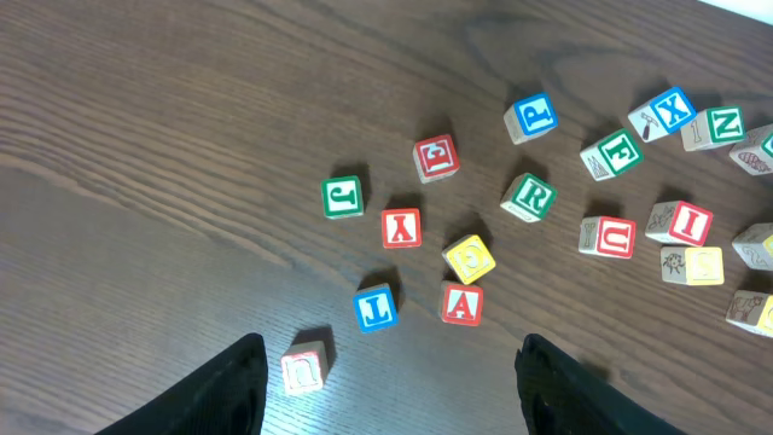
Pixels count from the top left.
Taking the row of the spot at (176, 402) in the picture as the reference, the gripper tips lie above it.
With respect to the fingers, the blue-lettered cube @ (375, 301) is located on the left.
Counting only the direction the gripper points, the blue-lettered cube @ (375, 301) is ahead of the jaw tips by 17.8 centimeters.
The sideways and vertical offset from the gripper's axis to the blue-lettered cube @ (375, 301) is 1.1 centimeters to the left and 12.3 centimeters down.
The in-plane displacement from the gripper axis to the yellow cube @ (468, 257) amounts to 6.3 centimeters to the right and 9.3 centimeters down.
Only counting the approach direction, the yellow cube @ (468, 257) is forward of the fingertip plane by 19.5 centimeters.
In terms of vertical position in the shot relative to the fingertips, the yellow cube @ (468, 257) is further up.
